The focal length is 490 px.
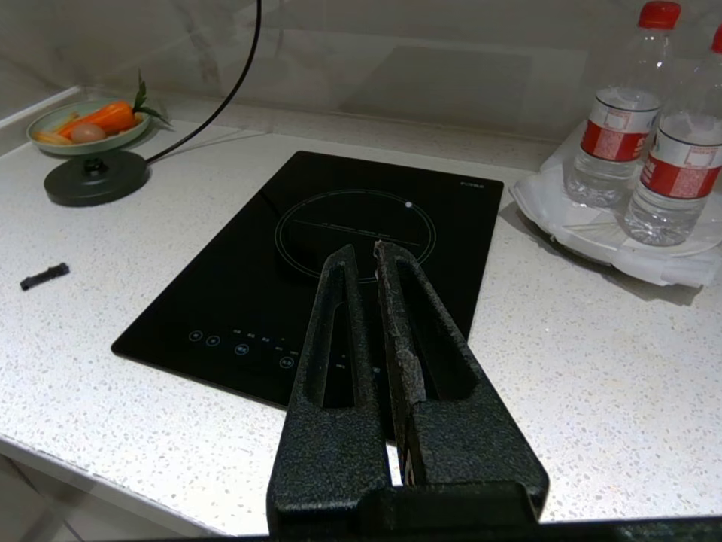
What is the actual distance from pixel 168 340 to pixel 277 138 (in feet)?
1.40

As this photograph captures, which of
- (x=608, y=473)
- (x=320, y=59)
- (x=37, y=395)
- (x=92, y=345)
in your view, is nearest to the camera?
(x=608, y=473)

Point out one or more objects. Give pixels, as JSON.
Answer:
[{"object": "induction hob", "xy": [317, 255]}]

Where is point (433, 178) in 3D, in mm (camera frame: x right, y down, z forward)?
(96, -125, 663)

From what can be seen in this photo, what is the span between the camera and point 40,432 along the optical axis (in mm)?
368

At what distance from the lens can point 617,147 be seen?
52.1 cm

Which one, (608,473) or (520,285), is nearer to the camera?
(608,473)

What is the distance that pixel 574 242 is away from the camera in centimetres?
51.6

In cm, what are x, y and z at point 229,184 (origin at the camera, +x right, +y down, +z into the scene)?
(-18.1, -11.8, 65.7)

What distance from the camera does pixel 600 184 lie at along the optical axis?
553mm

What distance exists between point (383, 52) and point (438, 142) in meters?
0.15

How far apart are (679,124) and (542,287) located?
186 mm

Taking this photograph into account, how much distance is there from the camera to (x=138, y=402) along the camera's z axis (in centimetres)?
39.1

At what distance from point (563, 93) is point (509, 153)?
0.10 m

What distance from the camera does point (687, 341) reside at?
0.45m

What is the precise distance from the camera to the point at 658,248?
0.51 metres

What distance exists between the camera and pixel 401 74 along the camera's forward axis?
2.236 ft
